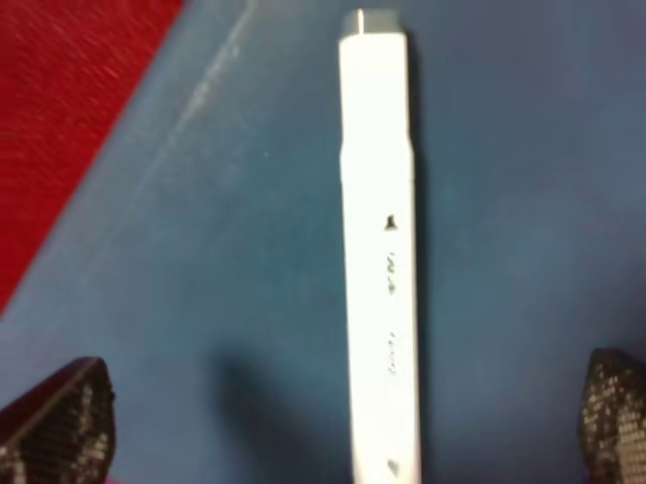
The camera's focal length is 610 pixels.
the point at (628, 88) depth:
0.13 m.
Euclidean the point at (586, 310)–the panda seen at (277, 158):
Panda not found.
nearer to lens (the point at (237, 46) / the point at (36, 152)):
The point at (237, 46).
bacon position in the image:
No bacon visible.
